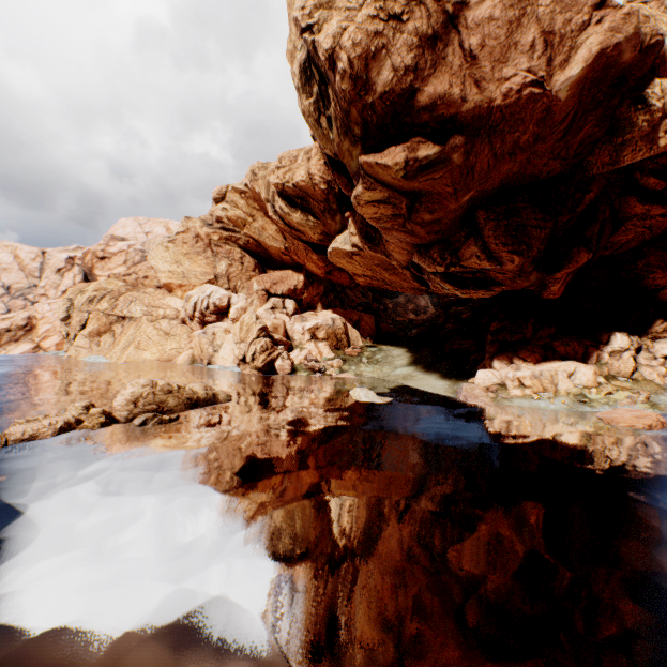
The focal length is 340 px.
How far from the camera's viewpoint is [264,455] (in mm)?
18122

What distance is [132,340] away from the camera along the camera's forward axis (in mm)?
59613

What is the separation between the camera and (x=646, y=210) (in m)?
29.1

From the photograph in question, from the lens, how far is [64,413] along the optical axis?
81.7 ft

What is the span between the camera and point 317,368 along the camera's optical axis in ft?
151

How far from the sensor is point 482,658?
7.25m

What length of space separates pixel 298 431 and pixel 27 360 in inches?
2354

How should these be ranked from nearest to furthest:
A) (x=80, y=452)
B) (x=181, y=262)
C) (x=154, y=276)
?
(x=80, y=452), (x=181, y=262), (x=154, y=276)

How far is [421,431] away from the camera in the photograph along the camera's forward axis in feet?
73.7

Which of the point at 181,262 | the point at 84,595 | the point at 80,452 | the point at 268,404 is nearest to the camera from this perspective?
the point at 84,595

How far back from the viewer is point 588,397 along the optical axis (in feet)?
100

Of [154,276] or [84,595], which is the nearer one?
[84,595]

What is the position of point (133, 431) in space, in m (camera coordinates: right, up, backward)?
(-12.54, -6.16, -21.58)

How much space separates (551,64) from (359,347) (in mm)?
40598

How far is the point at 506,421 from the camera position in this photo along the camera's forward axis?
25390mm

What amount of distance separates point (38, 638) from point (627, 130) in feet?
124

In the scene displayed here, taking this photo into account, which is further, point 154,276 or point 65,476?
point 154,276

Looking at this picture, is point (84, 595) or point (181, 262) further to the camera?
point (181, 262)

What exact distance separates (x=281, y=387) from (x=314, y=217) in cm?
2380

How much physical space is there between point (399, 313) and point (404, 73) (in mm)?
56883

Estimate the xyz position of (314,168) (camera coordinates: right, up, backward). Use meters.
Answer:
(-2.43, 20.67, -42.86)

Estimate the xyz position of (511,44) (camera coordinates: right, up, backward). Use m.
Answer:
(10.38, 16.91, -19.87)

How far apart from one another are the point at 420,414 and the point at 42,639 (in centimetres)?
2329
